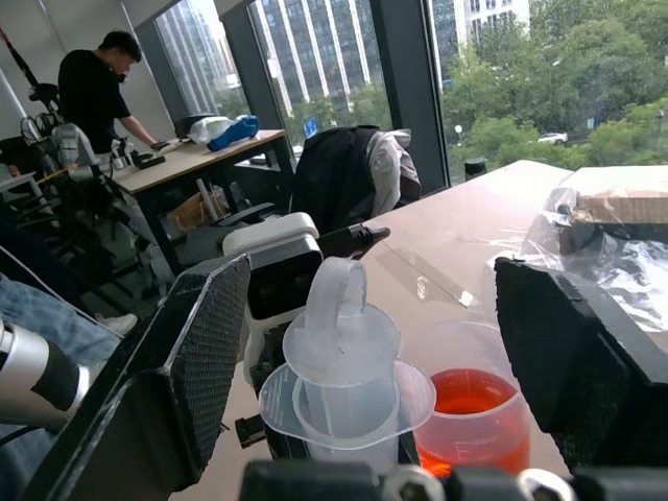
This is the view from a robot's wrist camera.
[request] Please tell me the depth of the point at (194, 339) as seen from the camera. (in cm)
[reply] 6.8 cm
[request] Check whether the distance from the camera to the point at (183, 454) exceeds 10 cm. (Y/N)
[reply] N
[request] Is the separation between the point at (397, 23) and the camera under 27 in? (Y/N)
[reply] N
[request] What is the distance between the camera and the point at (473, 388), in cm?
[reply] 30.8 cm
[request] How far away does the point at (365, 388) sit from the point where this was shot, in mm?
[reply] 127 mm
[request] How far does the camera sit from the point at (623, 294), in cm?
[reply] 37.8 cm
